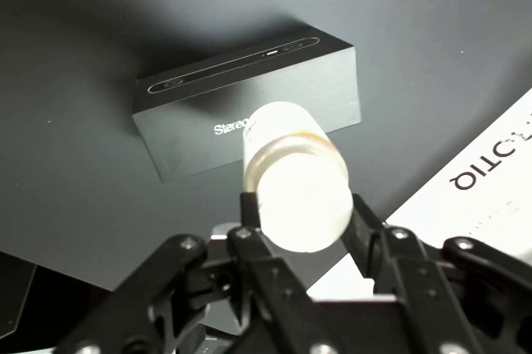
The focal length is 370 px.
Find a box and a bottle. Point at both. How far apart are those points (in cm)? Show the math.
Box: at (197, 101), depth: about 31.3 cm
Bottle: at (295, 167), depth: about 16.7 cm
Gap in the image plane: about 8.5 cm
Depth gap = 31.3 - 16.7 = 14.6 cm
Straight-line distance = sqrt(gap in the image plane^2 + depth gap^2) = sqrt(8.5^2 + 14.6^2) = 16.9 cm
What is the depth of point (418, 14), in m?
0.420
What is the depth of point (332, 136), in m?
0.482
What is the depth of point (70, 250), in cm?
49.6
